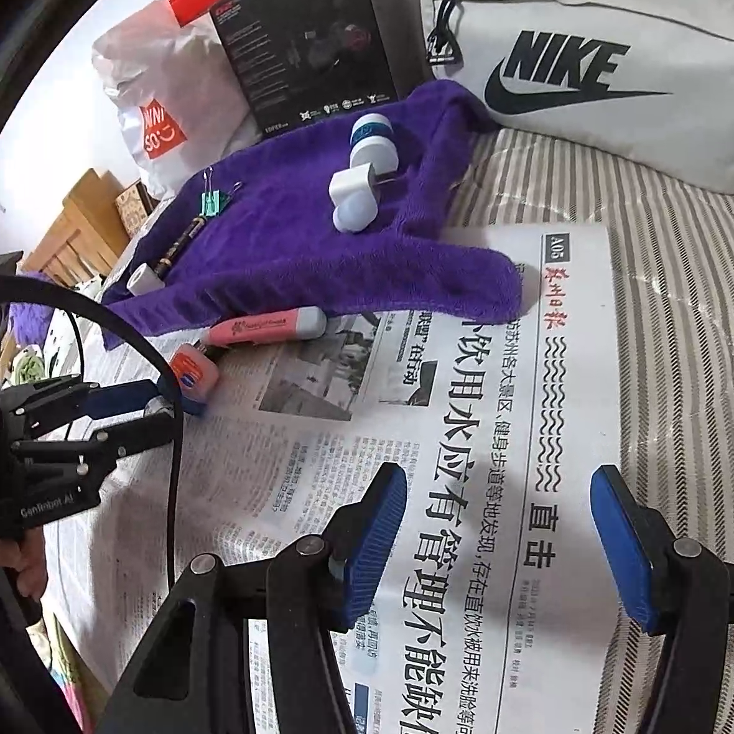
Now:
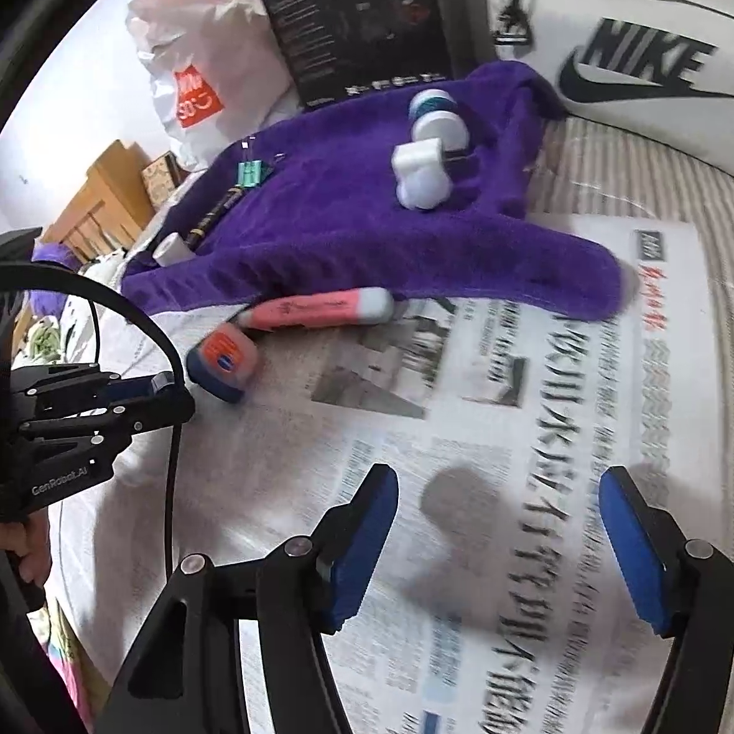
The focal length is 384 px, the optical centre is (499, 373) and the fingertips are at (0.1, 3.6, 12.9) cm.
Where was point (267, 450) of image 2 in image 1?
[224, 457]
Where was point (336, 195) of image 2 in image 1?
[286, 220]
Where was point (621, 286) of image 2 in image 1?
[523, 289]
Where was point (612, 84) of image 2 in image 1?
[533, 94]
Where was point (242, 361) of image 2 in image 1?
[202, 378]
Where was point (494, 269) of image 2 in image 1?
[410, 284]
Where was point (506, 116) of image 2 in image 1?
[431, 136]
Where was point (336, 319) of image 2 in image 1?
[278, 335]
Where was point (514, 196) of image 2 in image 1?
[422, 216]
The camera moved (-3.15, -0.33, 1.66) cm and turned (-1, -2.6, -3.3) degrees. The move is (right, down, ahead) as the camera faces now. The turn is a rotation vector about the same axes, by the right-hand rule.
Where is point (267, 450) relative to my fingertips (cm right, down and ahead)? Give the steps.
Match in image 1: (224, 457)
Lens distortion: too large to triangulate
Depth ~ 15.0 cm
Right of the camera ~ -10.7 cm
Down from the camera ~ 3.5 cm
Offset = (right, down, depth) - fingertips = (-10.7, 3.5, 15.0) - (0.1, 3.6, 12.9) = (-10.8, -0.1, 2.1) cm
If I closed now, would that point be between the fingertips? no
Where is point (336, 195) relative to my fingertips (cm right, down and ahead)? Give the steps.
Match in image 1: (286, 220)
Lens distortion: too large to triangulate
Depth ~ 23.5 cm
Right of the camera ~ -11.7 cm
Down from the camera ~ -12.8 cm
Offset = (right, down, depth) - fingertips = (-11.7, -12.8, 23.5) - (0.1, 3.6, 12.9) = (-11.8, -16.4, 10.6) cm
If I closed now, would that point be between the fingertips? no
